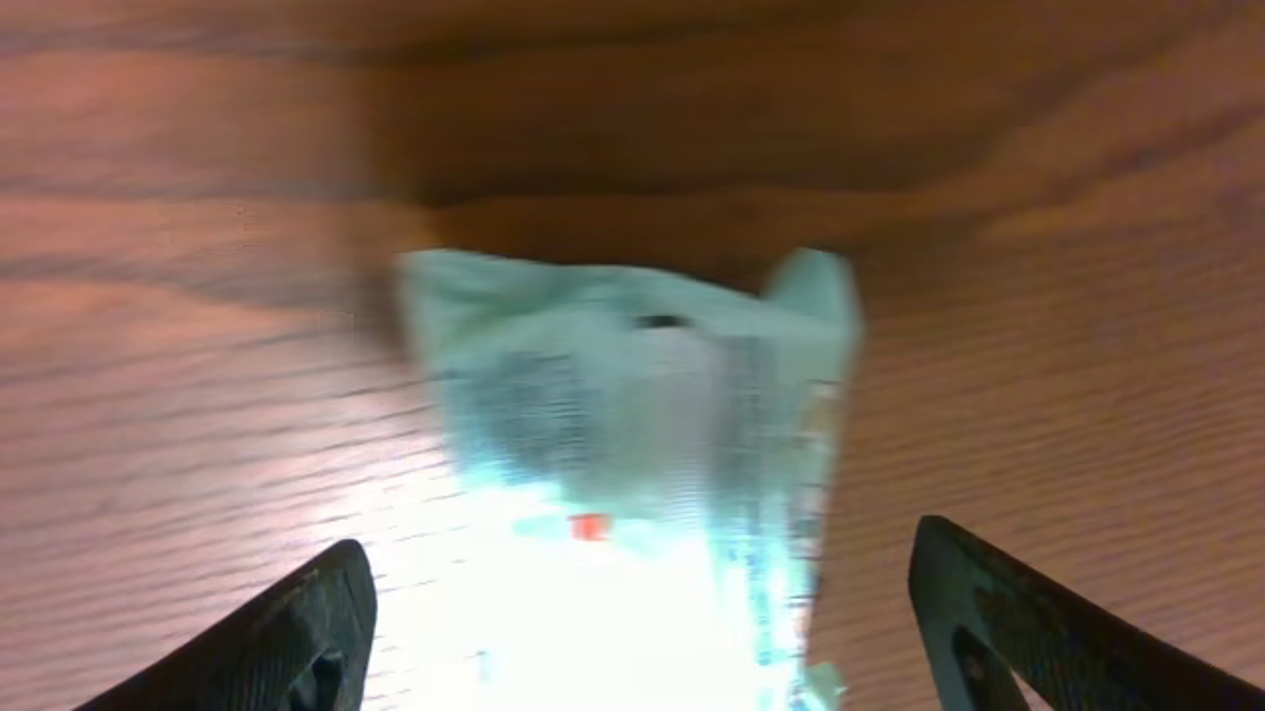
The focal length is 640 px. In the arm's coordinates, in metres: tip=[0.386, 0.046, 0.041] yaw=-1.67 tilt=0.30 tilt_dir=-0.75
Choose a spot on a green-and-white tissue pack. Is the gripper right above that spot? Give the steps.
Green-and-white tissue pack: pixel (639, 384)
Where the gripper would land: (587, 467)
Offset right in the image: about 0.011 m
Offset up in the image: about 0.018 m
Image right, in the arm's axes = (cos(yaw), sin(yaw)) = (cos(-1.67), sin(-1.67)) = (-0.099, -0.995)
Image up, in the arm's axes = (-sin(yaw), cos(yaw)) = (0.995, -0.099)
Move = offset right * image right + offset up * image up = 0.011 * (-0.099, -0.995) + 0.018 * (0.995, -0.099) = (0.017, -0.013) m
Target = tip + move = (0.386, 0.046) + (0.017, -0.013) = (0.403, 0.033) m
Distance to move = sqrt(0.017^2 + (-0.013)^2) = 0.021 m
Lined up (within 0.02 m)? 0.021 >= 0.02, so no
